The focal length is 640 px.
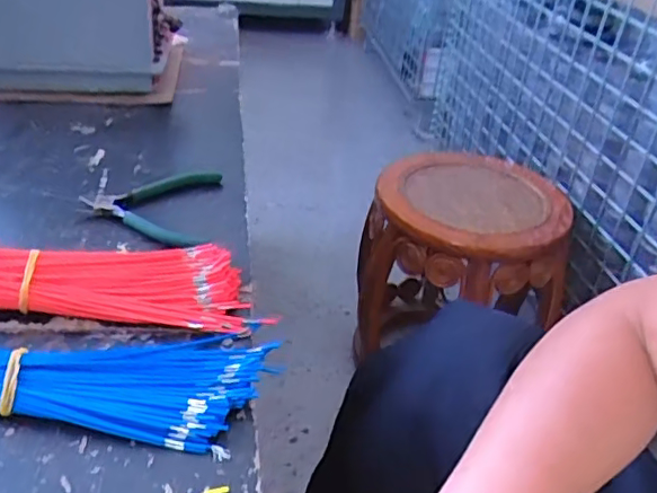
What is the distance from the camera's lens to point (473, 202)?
104.2 centimetres

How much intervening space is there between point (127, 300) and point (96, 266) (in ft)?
0.140

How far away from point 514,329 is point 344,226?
3.589 ft

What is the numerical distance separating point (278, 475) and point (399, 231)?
0.436 m

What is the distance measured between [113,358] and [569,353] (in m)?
0.296

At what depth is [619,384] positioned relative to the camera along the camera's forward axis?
33.8cm

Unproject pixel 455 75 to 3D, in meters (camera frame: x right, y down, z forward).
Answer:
(0.296, -0.402, 1.537)

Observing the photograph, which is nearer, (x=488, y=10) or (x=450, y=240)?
(x=450, y=240)

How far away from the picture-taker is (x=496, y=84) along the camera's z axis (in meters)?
1.324

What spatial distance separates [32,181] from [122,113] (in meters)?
0.192

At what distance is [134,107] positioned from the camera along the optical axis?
2.690 feet

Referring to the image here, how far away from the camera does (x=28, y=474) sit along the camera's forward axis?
1.247 feet

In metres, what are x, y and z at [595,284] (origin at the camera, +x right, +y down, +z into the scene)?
(0.431, 0.062, 1.079)

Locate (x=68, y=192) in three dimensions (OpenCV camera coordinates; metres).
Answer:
(-0.271, -0.056, 0.648)

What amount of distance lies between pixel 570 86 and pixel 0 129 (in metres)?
0.865

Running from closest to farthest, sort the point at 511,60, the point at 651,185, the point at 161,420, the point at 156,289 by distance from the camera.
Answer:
the point at 161,420 → the point at 156,289 → the point at 651,185 → the point at 511,60

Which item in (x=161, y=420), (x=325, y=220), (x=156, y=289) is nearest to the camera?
(x=161, y=420)

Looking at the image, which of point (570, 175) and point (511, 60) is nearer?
point (570, 175)

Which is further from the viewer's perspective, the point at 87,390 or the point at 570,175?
the point at 570,175

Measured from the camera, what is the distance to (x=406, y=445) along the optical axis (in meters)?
0.502

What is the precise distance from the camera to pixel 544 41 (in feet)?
3.838

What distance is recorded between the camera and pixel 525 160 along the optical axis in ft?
4.091

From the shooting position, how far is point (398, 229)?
1.001m
